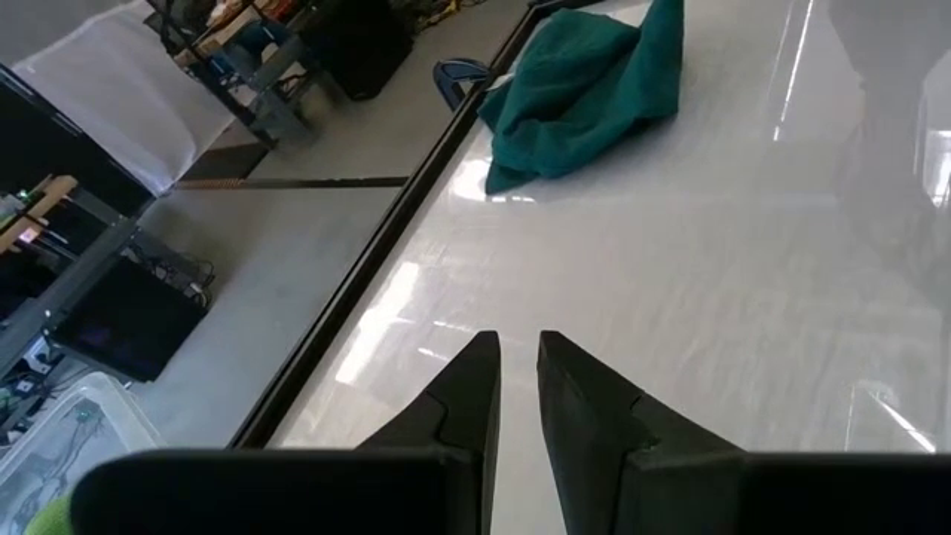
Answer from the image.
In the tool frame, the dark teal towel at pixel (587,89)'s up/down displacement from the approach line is 62 mm up.
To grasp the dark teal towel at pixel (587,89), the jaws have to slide right.
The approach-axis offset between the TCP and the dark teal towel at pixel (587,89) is 397 mm.
